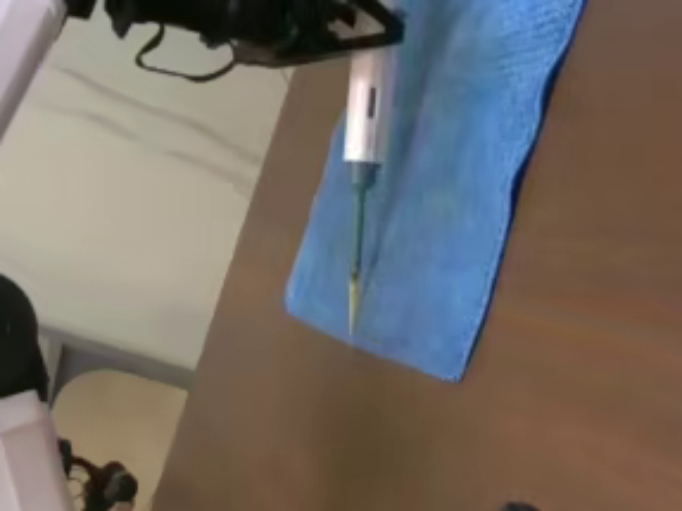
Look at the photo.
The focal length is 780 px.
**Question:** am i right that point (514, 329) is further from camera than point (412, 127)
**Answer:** no

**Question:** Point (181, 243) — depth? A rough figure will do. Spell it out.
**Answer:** one hundred seventy-five centimetres

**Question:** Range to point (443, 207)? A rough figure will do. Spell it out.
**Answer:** fifty-five centimetres

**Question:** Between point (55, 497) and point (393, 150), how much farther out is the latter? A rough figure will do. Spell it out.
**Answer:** twenty-five centimetres

